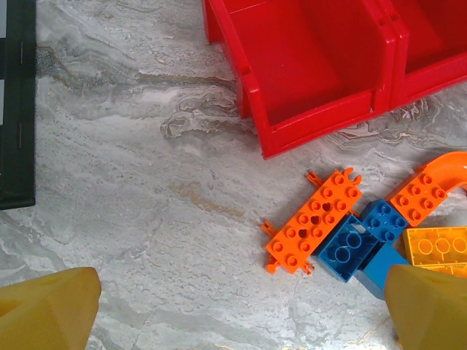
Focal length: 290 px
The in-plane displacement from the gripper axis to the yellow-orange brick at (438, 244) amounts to 6.8 in to the right and 3.5 in down.
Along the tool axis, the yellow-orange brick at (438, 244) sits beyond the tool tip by 5.1 in.
